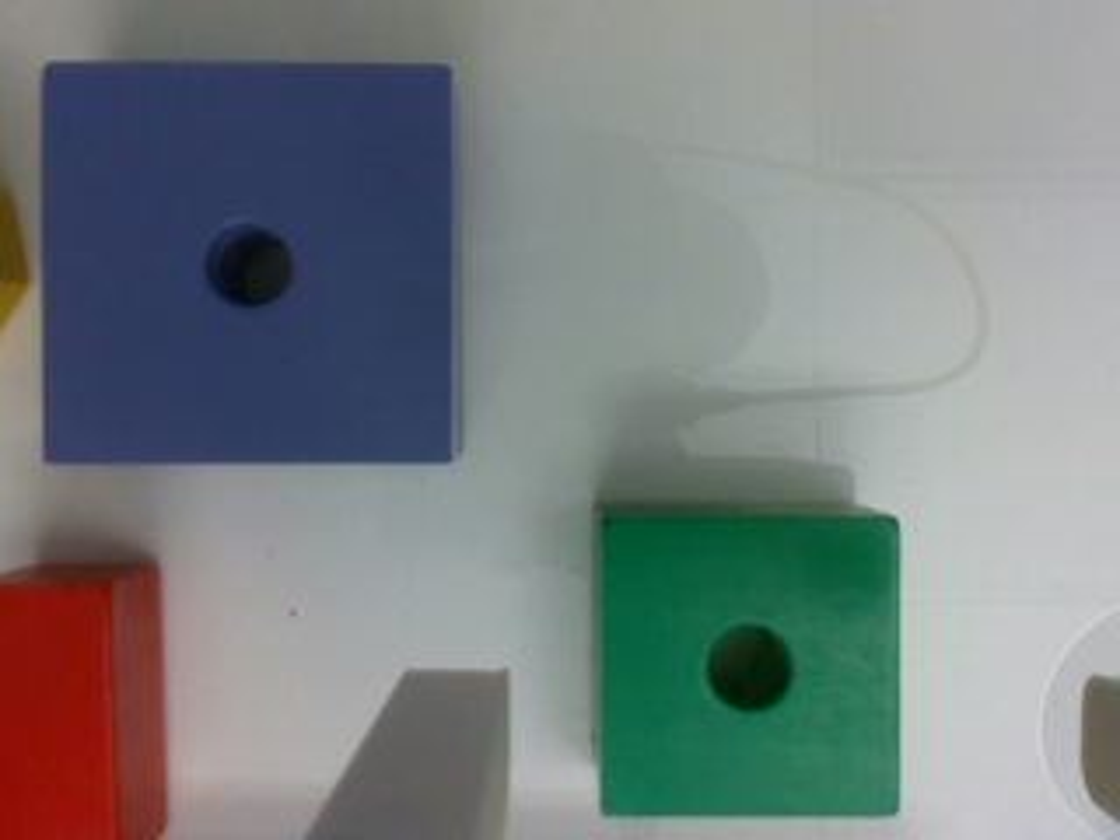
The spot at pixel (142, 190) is 29 millimeters above the work surface.
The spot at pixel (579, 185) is 0 millimeters above the work surface.
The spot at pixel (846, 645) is 31 millimeters above the work surface.
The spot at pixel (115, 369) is 29 millimeters above the work surface.
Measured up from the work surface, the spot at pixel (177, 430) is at 29 millimeters.
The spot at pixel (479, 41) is 0 millimeters above the work surface.
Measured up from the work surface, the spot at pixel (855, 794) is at 30 millimeters.
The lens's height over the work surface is 242 millimeters.
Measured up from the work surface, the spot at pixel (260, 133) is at 29 millimeters.
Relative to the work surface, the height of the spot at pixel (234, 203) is 29 millimeters.
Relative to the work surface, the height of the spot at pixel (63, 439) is 29 millimeters.
